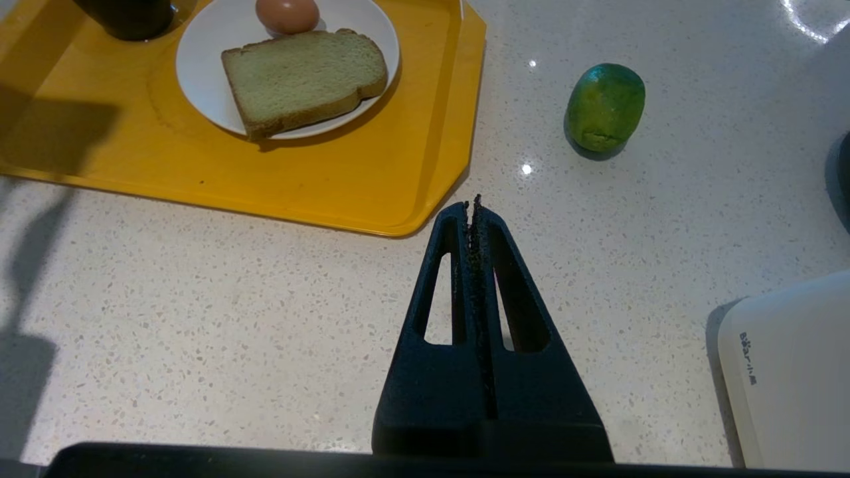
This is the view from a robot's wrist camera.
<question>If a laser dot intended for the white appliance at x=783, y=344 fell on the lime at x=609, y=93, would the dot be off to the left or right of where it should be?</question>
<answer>left</answer>
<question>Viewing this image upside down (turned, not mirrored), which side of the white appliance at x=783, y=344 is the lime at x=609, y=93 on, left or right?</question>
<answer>right</answer>
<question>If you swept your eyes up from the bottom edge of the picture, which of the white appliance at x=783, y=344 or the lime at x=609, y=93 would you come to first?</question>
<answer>the white appliance</answer>
